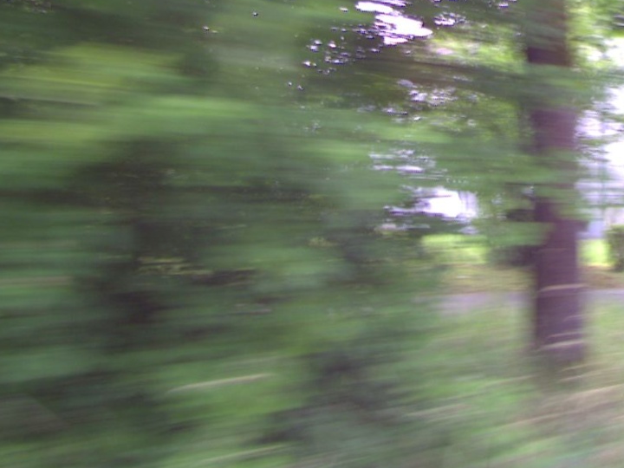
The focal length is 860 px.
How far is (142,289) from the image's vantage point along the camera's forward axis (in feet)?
11.2

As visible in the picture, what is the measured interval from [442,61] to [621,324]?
14.0 feet

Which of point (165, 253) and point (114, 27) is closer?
point (114, 27)

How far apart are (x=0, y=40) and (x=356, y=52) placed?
2342mm

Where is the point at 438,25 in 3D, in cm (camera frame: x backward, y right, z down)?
(-419, 63, -99)

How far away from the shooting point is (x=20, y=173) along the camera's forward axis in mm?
2959

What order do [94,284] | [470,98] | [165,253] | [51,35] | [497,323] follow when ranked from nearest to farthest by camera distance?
[51,35], [165,253], [94,284], [470,98], [497,323]

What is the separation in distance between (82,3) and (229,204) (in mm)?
1027

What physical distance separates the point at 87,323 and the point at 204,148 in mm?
1549

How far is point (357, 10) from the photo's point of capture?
4.16 metres

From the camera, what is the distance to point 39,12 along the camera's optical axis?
2.68 metres

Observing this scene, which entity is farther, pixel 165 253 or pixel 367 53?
pixel 367 53

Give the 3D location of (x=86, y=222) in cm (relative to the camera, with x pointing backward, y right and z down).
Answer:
(-342, -81, -5)

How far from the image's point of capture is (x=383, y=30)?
4.58 metres

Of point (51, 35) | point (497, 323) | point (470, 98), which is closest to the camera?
point (51, 35)

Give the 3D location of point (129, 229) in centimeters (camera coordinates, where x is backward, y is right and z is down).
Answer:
(-345, -66, -2)

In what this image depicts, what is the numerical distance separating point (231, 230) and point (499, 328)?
4535 mm

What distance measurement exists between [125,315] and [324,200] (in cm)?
117

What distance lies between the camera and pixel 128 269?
3.87 meters

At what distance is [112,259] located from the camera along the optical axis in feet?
12.3

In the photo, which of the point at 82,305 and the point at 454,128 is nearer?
the point at 82,305

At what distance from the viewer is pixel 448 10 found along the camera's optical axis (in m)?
4.12

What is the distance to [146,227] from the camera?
354cm
